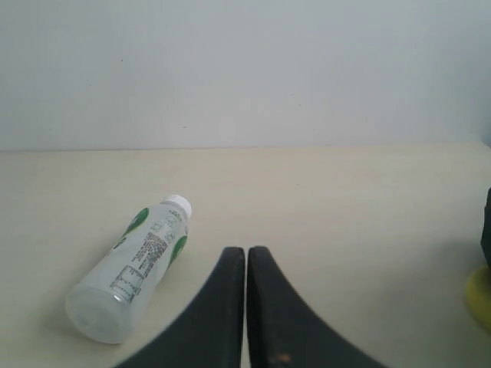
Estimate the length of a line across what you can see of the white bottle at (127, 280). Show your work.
Real size ≈ 17.3 cm
Edge pixels: (82, 332), (191, 208)
Size in the image = √((191 − 82)² + (332 − 208)²) = 165 px
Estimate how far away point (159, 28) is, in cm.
59.4
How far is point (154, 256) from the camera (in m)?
0.353
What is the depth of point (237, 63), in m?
0.620
